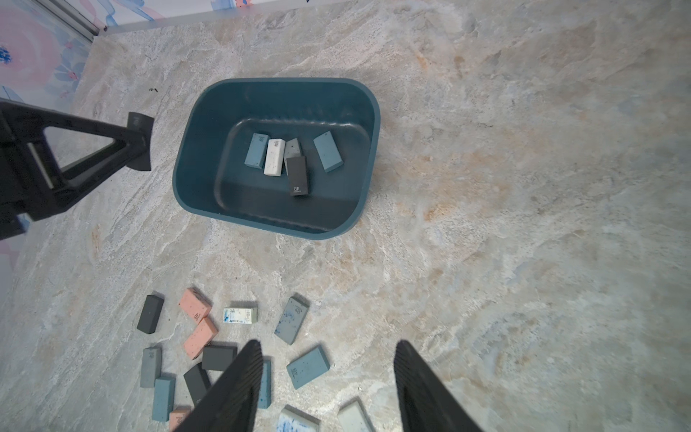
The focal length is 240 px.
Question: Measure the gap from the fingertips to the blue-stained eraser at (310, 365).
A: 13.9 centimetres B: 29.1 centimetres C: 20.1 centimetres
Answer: C

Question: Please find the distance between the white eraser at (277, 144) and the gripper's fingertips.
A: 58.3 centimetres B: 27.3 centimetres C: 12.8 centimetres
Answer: B

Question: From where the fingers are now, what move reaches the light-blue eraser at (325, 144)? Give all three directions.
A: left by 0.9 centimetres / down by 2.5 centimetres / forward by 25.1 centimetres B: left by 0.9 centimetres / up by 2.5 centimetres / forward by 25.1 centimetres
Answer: B

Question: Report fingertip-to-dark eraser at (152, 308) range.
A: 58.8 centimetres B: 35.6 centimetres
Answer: B

